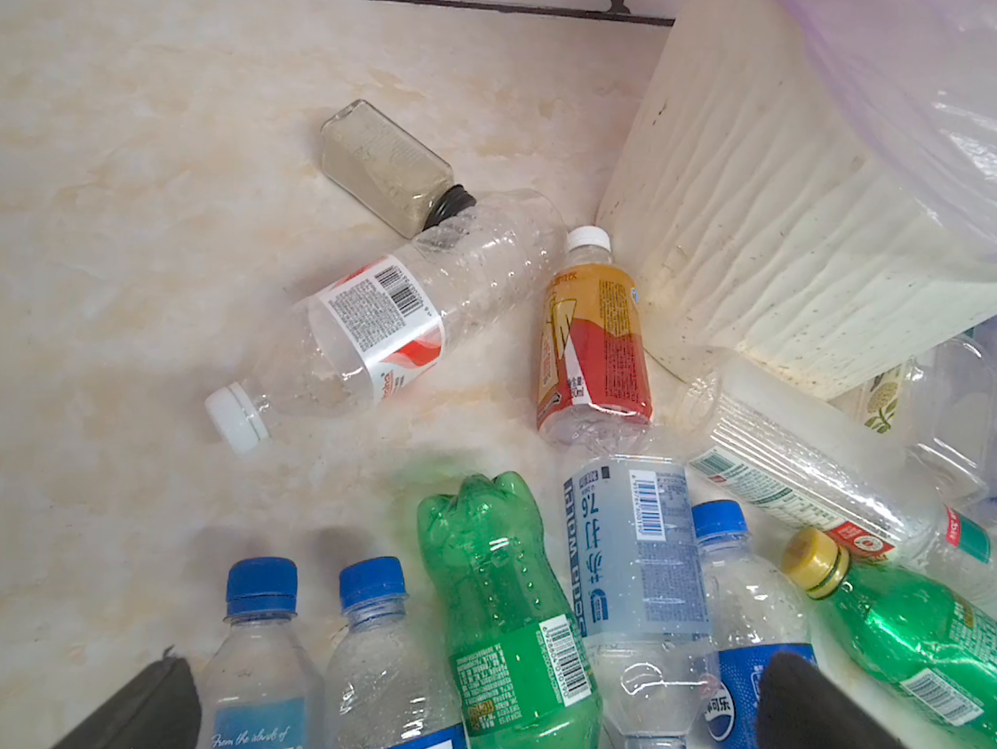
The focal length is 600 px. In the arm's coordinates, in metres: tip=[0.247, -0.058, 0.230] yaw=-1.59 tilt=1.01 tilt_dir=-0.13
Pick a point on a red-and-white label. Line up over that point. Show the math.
Red-and-white label: at (381, 307)
Spot straight below the gripper: (400, 720)
Gap right in the picture ≈ -0.019 m
Gap up in the picture ≈ 0.173 m
Picture right, in the arm's axes = (cos(yaw), sin(yaw)) = (cos(-1.59), sin(-1.59)) = (-0.019, -1.000)
Picture up, in the arm's axes = (-sin(yaw), cos(yaw)) = (1.000, -0.019)
Move = gap right * picture right + gap up * picture up = -0.019 * (-0.019, -1.000) + 0.173 * (1.000, -0.019) = (0.173, 0.016) m
New position = tip + move = (0.247, -0.058) + (0.173, 0.016) = (0.420, -0.042) m
Distance to move = sqrt(0.173^2 + 0.016^2) = 0.174 m
Lined up before the move (within 0.02 m)? 0.174 >= 0.02, so no
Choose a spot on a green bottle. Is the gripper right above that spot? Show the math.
Green bottle: at (517, 659)
Spot straight below the gripper: (400, 720)
Gap right in the picture ≈ 0.048 m
Gap up in the picture ≈ 0.020 m
Picture right, in the arm's axes = (cos(yaw), sin(yaw)) = (cos(-1.59), sin(-1.59)) = (-0.019, -1.000)
Picture up, in the arm's axes = (-sin(yaw), cos(yaw)) = (1.000, -0.019)
Move = gap right * picture right + gap up * picture up = 0.048 * (-0.019, -1.000) + 0.020 * (1.000, -0.019) = (0.019, -0.048) m
New position = tip + move = (0.247, -0.058) + (0.019, -0.048) = (0.266, -0.106) m
Distance to move = sqrt(0.019^2 + (-0.048)^2) = 0.052 m
Lined up (within 0.02 m)? 0.052 >= 0.02, so no
